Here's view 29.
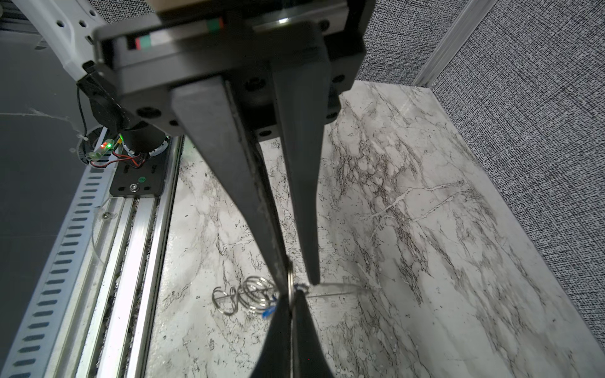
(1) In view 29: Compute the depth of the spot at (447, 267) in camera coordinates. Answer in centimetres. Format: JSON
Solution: {"answer_cm": 37.8}
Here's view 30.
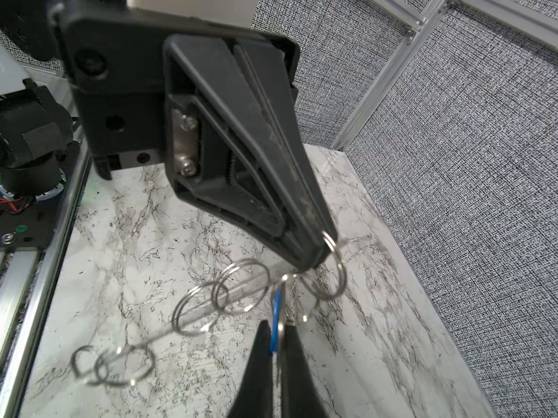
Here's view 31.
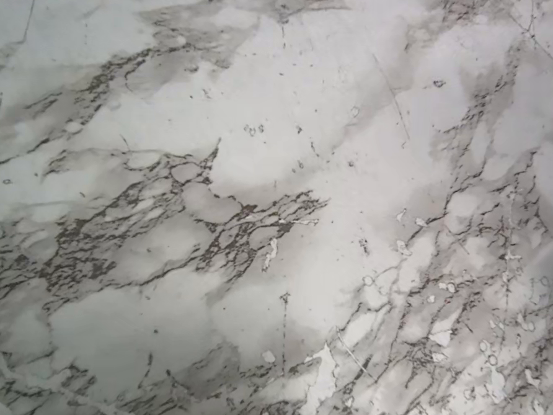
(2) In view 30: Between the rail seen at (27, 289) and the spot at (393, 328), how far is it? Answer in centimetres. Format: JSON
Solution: {"answer_cm": 58.4}
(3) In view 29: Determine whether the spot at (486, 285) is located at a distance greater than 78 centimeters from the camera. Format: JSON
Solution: {"answer": false}
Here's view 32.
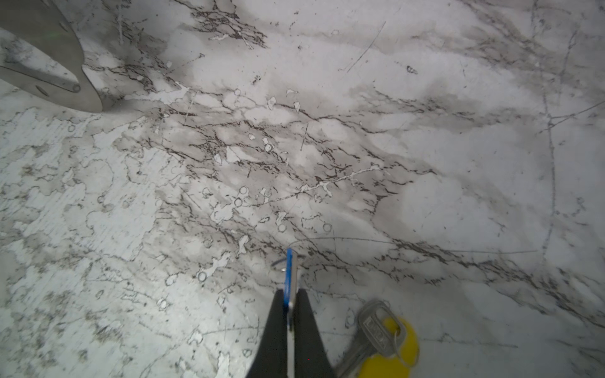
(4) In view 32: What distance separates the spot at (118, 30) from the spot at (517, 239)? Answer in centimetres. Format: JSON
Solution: {"answer_cm": 32.1}
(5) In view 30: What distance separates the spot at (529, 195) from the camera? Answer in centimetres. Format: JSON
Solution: {"answer_cm": 45.9}
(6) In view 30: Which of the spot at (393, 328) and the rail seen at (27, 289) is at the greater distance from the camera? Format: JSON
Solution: {"answer": "spot at (393, 328)"}
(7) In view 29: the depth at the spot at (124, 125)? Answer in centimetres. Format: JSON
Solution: {"answer_cm": 28.8}
